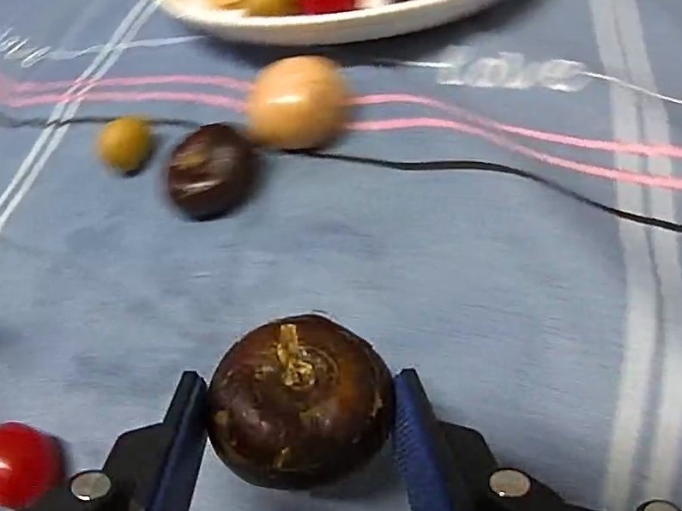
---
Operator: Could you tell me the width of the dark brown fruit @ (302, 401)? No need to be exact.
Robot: approx. 4 cm
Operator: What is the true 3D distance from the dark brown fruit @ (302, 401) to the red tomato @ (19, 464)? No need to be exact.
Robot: approx. 11 cm
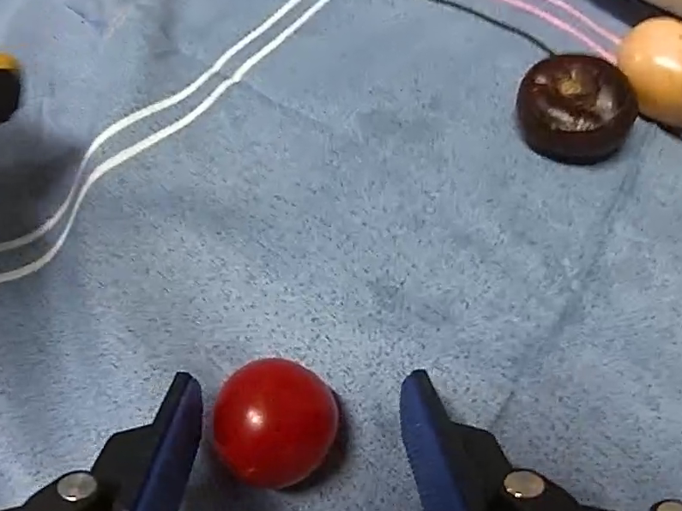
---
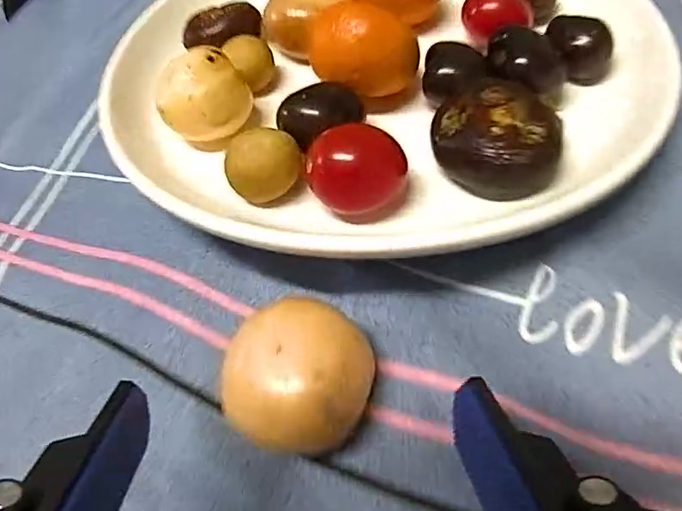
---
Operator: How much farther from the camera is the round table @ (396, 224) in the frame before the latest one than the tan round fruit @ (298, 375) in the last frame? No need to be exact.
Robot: 3 cm
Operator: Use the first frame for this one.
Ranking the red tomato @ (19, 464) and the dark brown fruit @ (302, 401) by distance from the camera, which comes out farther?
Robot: the red tomato
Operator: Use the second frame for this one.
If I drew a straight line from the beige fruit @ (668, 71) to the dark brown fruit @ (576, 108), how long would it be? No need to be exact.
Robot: approx. 4 cm
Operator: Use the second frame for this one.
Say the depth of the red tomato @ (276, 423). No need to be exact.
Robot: approx. 11 cm
